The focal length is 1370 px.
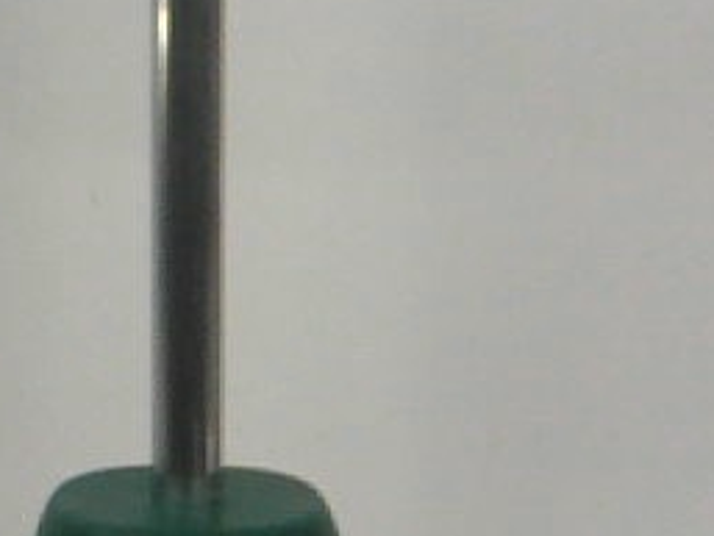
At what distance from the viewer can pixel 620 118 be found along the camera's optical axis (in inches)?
7.78

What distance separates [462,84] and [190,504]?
0.331 feet

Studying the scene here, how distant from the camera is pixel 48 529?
0.104 metres

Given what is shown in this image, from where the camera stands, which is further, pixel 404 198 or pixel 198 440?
pixel 404 198

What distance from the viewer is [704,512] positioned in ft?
0.655

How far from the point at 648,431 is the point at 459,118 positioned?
0.168ft

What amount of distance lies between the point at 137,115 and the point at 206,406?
8.3 centimetres

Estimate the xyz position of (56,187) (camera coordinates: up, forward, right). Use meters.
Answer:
(0.011, 0.186, -0.041)

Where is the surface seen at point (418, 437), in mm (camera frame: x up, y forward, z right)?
(-24, 193, 8)

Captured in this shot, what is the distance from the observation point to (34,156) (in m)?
0.185

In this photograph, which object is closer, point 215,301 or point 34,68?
point 215,301

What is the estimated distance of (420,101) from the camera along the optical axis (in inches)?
7.61

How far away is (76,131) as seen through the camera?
0.186m

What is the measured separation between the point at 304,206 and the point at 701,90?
0.057 meters

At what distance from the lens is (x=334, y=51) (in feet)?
0.627

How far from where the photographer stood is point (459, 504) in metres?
0.194

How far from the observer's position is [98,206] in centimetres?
18.7

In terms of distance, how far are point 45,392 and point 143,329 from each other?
16 millimetres

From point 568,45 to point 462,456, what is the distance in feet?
0.193

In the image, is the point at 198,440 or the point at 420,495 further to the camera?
the point at 420,495

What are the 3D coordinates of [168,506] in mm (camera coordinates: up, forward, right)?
(-19, 107, -15)
